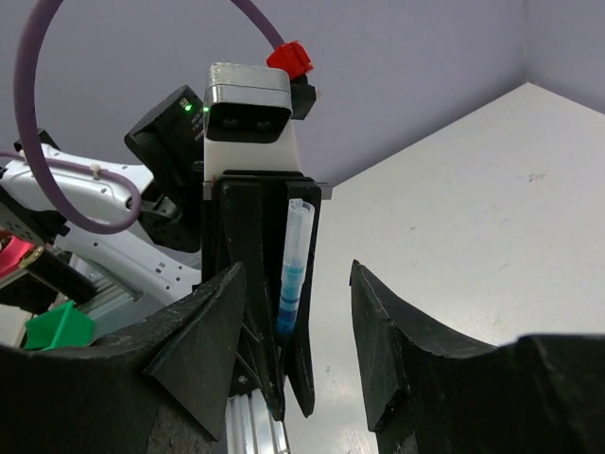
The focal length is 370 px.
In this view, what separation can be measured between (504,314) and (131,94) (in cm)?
69.1

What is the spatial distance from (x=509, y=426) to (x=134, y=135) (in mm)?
267

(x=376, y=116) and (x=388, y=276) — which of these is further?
(x=376, y=116)

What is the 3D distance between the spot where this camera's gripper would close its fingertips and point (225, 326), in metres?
0.042

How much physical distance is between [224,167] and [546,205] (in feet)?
1.796

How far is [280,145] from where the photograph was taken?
22.7 cm

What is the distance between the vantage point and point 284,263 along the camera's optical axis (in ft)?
0.641

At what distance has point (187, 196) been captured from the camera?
302 mm

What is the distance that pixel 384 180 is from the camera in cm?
78.0

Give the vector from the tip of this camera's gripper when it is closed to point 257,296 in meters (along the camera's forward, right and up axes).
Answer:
(0.049, -0.023, -0.020)

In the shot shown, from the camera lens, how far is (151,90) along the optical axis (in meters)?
0.656

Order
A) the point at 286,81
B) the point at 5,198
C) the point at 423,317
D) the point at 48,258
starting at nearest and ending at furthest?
the point at 423,317, the point at 286,81, the point at 5,198, the point at 48,258

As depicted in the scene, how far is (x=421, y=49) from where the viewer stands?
727 mm

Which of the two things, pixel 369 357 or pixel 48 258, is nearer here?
pixel 369 357

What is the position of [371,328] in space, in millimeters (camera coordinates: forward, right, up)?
(97, 16, -27)

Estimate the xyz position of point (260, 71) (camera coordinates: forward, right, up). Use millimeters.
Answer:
(187, -25, 78)

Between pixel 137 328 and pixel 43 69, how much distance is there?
709 millimetres

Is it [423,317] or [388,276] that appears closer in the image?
[423,317]

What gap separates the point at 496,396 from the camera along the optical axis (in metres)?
0.040

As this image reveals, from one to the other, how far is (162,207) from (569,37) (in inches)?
29.70

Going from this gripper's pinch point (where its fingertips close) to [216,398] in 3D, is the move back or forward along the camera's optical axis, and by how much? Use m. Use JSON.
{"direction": "back", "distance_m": 0.045}

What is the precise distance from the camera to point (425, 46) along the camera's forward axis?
0.726 metres

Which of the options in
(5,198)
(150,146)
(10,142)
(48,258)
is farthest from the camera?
(48,258)

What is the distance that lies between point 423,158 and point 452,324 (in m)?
0.383

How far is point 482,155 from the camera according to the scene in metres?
0.706

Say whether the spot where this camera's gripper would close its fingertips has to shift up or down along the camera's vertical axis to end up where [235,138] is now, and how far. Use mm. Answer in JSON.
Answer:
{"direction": "up", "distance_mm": 68}

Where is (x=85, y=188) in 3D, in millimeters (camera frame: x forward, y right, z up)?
(360, -219, 36)
